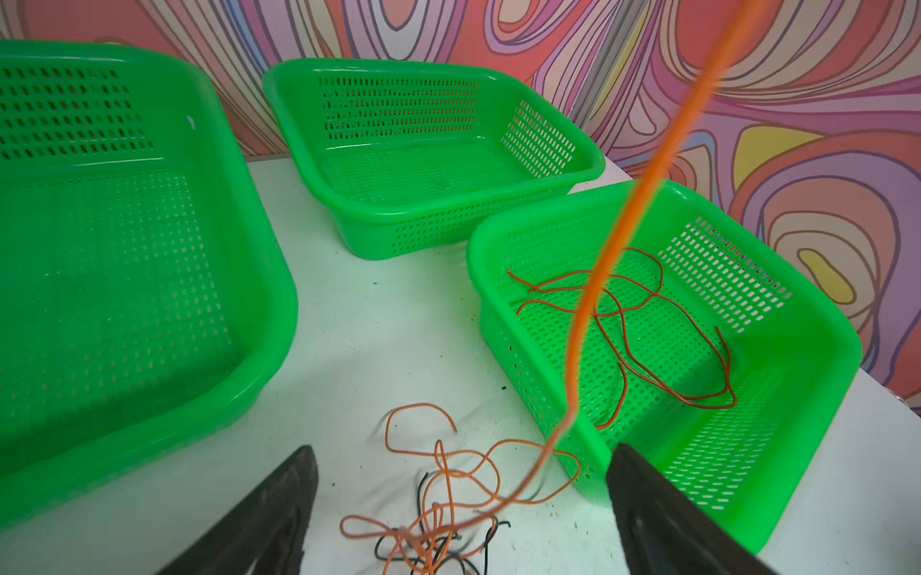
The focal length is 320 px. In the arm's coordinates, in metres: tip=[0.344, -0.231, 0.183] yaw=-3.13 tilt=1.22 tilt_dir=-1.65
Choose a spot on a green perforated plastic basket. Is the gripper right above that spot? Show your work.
Green perforated plastic basket: pixel (148, 298)
Where the gripper would land: (397, 541)
Error right in the picture ≈ -0.223 m
Error up in the picture ≈ 0.146 m
Picture right, in the arm's axes = (cos(yaw), sin(yaw)) = (cos(-3.13), sin(-3.13)) = (-1.000, -0.012)
Picture up, in the arm's axes = (-sin(yaw), cos(yaw)) = (0.012, -1.000)
Move = error right × picture right + error up × picture up = -0.223 × (-1.000, -0.012) + 0.146 × (0.012, -1.000) = (0.225, -0.143) m
Goal = tip + move = (0.344, -0.231) + (0.225, -0.143) = (0.569, -0.374) m
Distance to move = √(0.225² + (-0.143)²) = 0.267 m
Lined up (within 0.02 m)? 0.267 ≥ 0.02, so no
